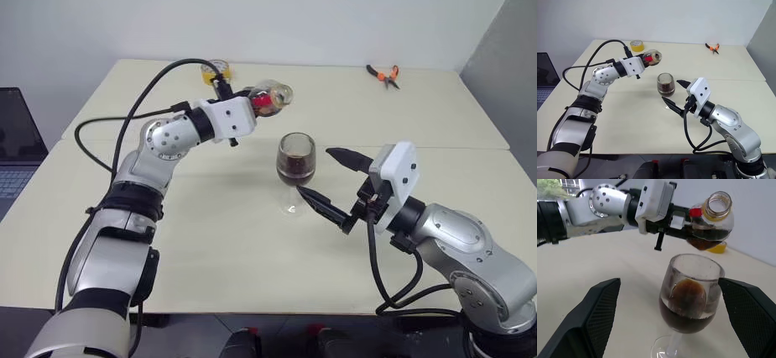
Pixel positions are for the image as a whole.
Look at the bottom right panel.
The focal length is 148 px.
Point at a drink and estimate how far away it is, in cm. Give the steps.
Position in the image: (685, 317)
Endpoints: (660, 313), (706, 325)
Size in the image = sqrt((706 - 660)^2 + (325 - 313)^2) = 48 px
Real size: about 5.5 cm
Distance from the camera = focal length * real size / size in the image = 148 * 5.5 / 48 = 17.0 cm
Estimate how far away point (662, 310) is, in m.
0.180
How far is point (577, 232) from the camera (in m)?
0.256
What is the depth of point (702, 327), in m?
0.169
